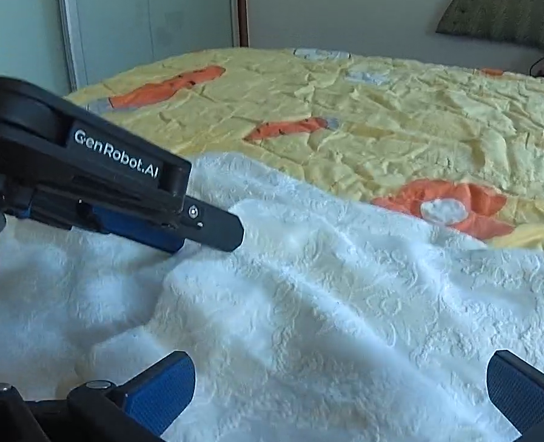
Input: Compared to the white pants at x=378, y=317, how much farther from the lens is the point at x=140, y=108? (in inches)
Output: 14in
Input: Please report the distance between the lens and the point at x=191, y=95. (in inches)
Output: 23in
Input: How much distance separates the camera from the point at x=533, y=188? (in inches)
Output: 12in
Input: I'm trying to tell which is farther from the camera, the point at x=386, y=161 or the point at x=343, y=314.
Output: the point at x=386, y=161
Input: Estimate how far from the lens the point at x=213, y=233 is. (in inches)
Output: 8in
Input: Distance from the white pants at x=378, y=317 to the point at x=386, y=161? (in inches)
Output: 8in
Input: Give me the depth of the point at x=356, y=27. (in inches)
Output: 59in
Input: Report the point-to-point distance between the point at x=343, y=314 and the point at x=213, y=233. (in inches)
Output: 3in
